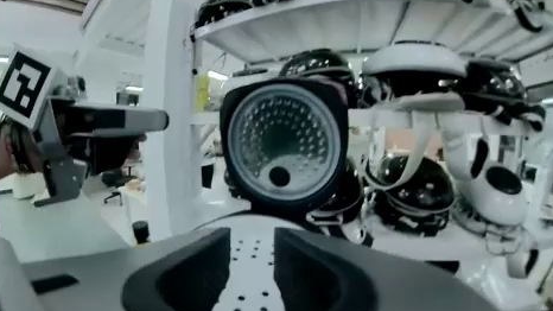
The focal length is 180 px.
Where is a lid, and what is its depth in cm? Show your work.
Location: (283, 144)
Opposite edges: (222, 146), (347, 146)
Apparent span = 347 - 222 = 125 px
Actual span ≈ 25.6 cm
Depth = focal length · actual span / apparent span = 180 · 25.6 / 125 = 36.9 cm
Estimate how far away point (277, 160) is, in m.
0.364
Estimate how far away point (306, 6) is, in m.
0.535
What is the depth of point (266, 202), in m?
0.372
